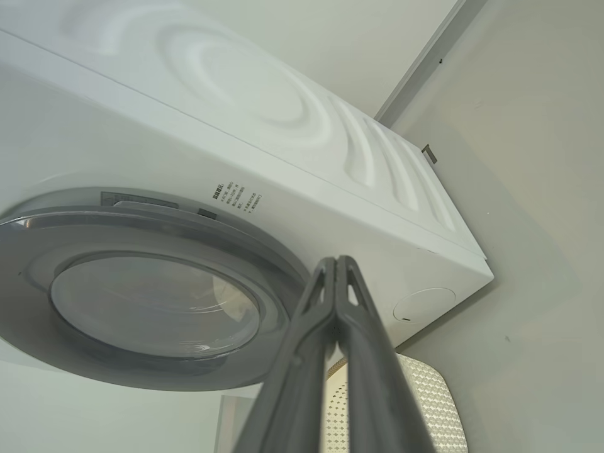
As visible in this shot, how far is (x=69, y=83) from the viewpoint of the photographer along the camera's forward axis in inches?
10.72

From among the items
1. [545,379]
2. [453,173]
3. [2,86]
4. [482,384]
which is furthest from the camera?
[453,173]

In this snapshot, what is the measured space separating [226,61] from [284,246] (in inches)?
11.57

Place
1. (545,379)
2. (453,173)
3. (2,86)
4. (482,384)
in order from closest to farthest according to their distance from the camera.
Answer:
(2,86)
(545,379)
(482,384)
(453,173)

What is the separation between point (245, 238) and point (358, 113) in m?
0.453

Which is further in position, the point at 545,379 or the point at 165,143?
the point at 545,379

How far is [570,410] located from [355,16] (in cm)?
88.2

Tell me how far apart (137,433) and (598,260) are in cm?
146.6

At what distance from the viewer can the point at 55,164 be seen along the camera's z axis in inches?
12.42

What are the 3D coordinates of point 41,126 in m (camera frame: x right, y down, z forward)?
(-0.228, -0.088, 0.289)

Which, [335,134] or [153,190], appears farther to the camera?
[335,134]

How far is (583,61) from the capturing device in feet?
1.615

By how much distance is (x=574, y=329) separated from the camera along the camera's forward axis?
0.377 metres

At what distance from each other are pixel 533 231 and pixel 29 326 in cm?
78.0

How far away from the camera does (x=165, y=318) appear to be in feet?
1.905

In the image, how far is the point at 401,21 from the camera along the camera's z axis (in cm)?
75.7

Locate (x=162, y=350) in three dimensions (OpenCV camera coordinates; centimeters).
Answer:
(-25.9, 23.1, 60.7)

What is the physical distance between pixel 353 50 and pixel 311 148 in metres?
0.526

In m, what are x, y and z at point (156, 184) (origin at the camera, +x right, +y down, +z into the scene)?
(-0.148, -0.043, 0.334)

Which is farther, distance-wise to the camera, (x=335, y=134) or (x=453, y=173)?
(x=453, y=173)

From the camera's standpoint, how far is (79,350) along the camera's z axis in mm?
540

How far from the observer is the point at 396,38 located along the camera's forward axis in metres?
0.783

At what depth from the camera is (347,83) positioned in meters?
0.850
